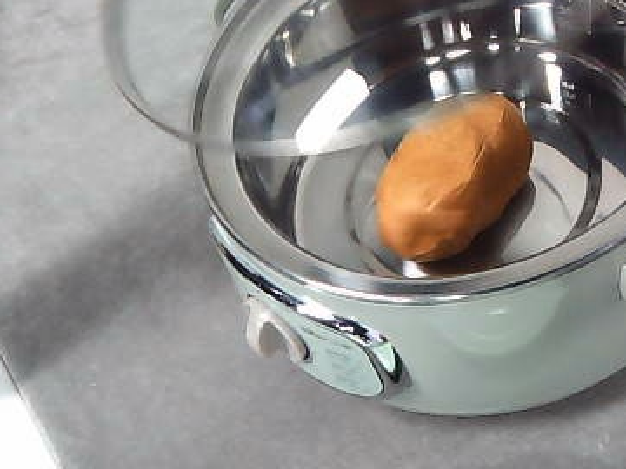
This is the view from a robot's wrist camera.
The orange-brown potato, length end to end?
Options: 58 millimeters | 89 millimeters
89 millimeters
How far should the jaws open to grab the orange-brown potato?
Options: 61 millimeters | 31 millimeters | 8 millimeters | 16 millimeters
61 millimeters
